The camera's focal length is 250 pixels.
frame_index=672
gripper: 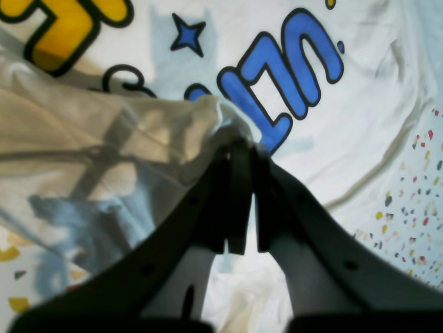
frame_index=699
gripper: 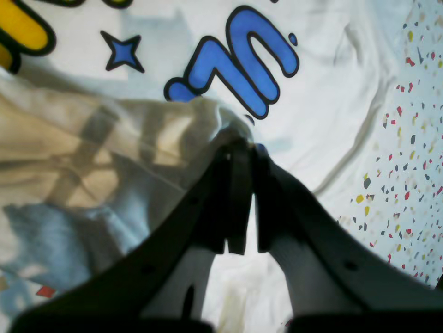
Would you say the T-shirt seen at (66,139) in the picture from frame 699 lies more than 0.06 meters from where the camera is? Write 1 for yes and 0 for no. 1
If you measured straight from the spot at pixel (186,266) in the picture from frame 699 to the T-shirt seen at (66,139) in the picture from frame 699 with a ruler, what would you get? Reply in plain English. Taking depth into account, the spot at pixel (186,266) in the picture from frame 699 and the T-shirt seen at (66,139) in the picture from frame 699 are 0.104 meters apart.
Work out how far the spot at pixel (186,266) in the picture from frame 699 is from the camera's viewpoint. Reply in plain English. The z-distance from the camera to the spot at pixel (186,266) in the picture from frame 699 is 0.066 meters.
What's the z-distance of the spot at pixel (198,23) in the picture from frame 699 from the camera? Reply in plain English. The depth of the spot at pixel (198,23) in the picture from frame 699 is 0.171 meters.
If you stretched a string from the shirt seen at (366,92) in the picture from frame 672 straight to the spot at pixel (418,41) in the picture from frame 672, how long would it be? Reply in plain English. The distance of the shirt seen at (366,92) in the picture from frame 672 from the spot at pixel (418,41) in the picture from frame 672 is about 0.088 meters.
